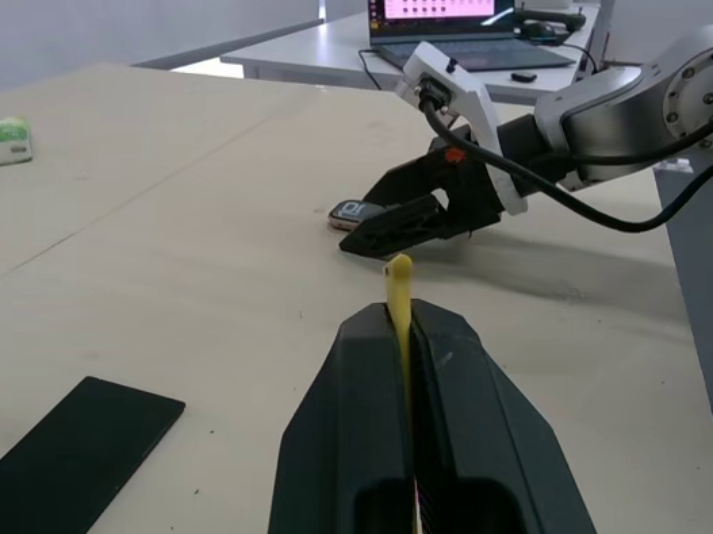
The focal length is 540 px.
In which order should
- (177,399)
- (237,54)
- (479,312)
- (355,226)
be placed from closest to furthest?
1. (177,399)
2. (479,312)
3. (355,226)
4. (237,54)

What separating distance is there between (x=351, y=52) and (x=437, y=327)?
3.622ft

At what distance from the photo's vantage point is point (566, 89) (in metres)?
0.320

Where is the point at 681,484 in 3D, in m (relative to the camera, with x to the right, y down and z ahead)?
(0.130, 0.087, 0.211)

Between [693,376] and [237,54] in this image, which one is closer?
[693,376]

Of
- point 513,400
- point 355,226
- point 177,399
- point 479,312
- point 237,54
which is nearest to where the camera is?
point 513,400

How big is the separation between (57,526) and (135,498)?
27mm

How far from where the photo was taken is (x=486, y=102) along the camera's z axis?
0.316 meters

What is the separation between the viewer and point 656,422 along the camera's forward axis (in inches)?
9.37

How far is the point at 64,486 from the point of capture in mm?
206

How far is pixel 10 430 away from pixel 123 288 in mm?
110

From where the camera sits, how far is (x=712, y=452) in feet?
0.735

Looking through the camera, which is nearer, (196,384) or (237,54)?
(196,384)

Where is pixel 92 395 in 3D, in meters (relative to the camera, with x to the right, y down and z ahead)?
(-0.123, 0.060, 0.246)

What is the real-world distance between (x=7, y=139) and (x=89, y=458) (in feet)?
1.297

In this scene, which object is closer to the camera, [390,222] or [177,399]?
[177,399]

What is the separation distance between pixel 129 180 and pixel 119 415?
28.1 cm

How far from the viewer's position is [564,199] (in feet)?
1.008

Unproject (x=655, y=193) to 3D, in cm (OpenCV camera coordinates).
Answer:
(24.8, -6.1, 43.9)

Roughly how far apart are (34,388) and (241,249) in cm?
15.1

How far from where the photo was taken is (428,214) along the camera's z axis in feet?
1.077

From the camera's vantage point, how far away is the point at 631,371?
266mm

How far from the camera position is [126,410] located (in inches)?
9.42
